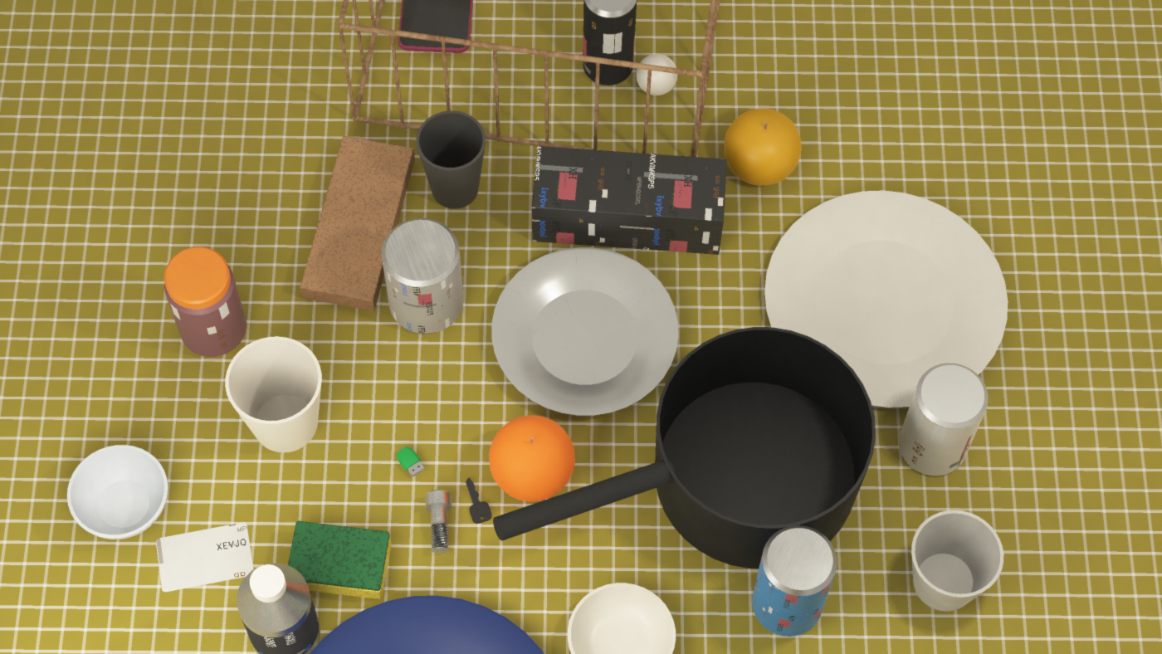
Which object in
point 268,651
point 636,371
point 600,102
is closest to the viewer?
point 268,651

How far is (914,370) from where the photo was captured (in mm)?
2146

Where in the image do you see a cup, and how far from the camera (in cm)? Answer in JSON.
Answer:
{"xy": [451, 157], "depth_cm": 222.8}

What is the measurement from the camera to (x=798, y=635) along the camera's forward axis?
80.12 inches

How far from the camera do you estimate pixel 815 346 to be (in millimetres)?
2044

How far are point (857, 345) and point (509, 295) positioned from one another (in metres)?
0.347

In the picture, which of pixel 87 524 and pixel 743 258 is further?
pixel 743 258

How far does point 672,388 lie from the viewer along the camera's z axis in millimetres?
2046

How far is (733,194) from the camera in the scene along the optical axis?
2240 millimetres

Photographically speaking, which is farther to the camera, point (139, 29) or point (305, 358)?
point (139, 29)

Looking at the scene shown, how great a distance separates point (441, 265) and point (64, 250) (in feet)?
1.335

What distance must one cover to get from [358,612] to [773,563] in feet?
1.269

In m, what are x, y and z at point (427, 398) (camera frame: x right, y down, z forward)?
(-0.150, 0.070, 2.137)

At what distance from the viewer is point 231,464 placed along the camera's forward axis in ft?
6.905

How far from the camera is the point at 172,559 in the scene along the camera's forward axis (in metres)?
2.061

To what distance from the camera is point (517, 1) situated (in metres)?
2.341

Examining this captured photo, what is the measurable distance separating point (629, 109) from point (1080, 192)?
469mm

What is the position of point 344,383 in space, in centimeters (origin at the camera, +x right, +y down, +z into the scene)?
(-23.1, 5.5, 214.3)
